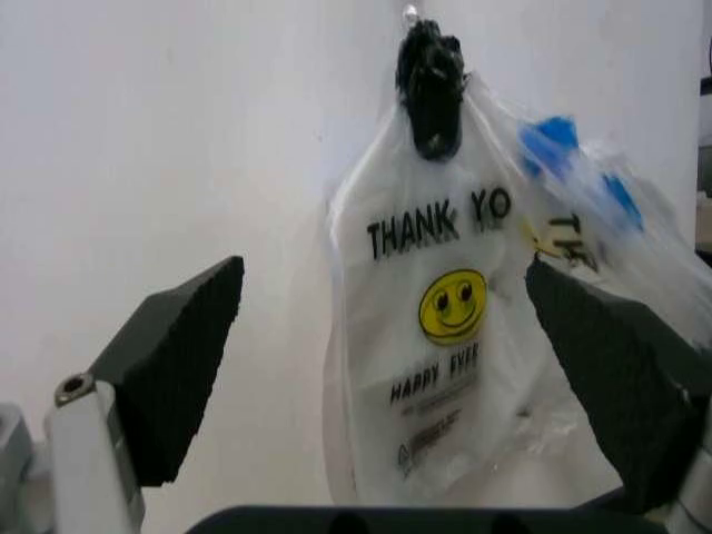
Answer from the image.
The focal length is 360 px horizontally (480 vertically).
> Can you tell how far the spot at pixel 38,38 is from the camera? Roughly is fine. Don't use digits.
thirty-six centimetres
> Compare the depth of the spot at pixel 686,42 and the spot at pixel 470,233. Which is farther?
the spot at pixel 686,42
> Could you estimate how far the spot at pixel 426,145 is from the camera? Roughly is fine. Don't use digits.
forty-three centimetres
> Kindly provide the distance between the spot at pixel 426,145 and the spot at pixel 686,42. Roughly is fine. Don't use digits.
forty-eight centimetres
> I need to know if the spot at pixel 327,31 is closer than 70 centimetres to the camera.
yes
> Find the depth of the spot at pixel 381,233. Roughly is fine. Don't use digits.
forty centimetres
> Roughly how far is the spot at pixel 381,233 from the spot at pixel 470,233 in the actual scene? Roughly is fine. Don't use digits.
thirteen centimetres
